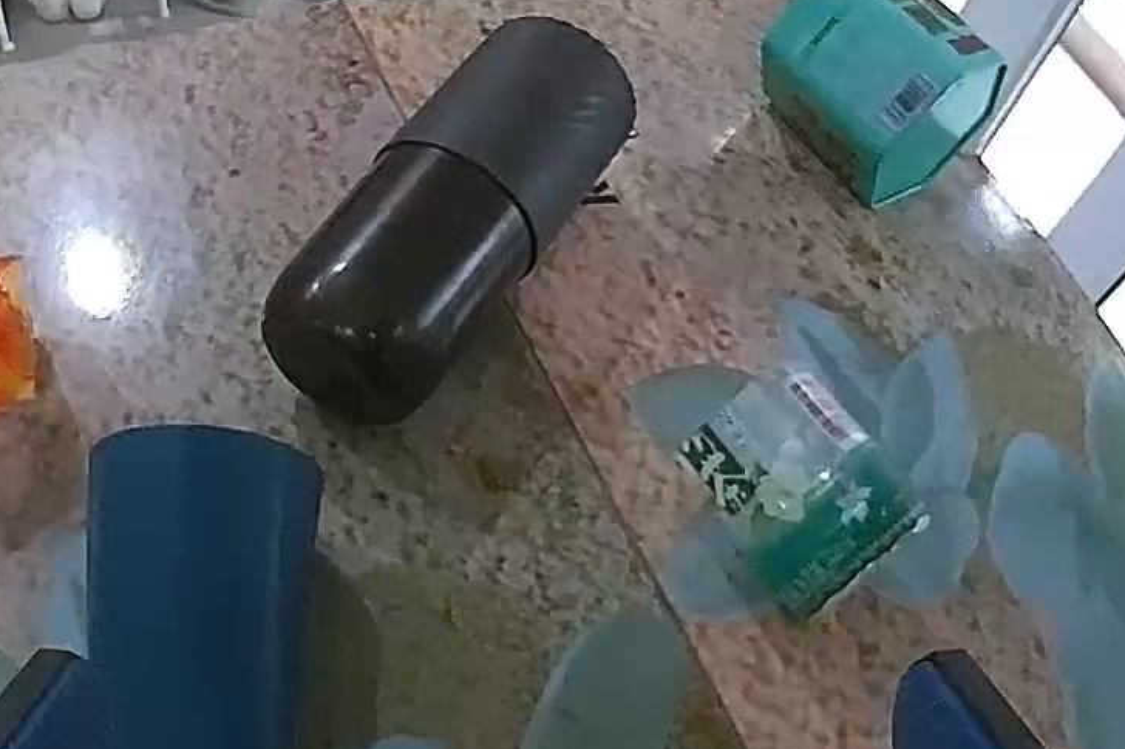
1. In the horizontal range covered by the large black cylinder at <455, 260> and the dark blue cup at <200, 623>, is the large black cylinder at <455, 260> at the right or left end?
right
2. To start with the leftmost of the two items in the image, which should the arm pick up, the green-labelled plastic bottle at <795, 499> or the dark blue cup at <200, 623>?
the dark blue cup
3. Does moving the green-labelled plastic bottle at <795, 499> a short way to the right in the image take it farther from the large black cylinder at <455, 260>?
yes
4. Which of the green-labelled plastic bottle at <795, 499> or the large black cylinder at <455, 260> has the larger y coordinate if y increases upward in the image?
the large black cylinder
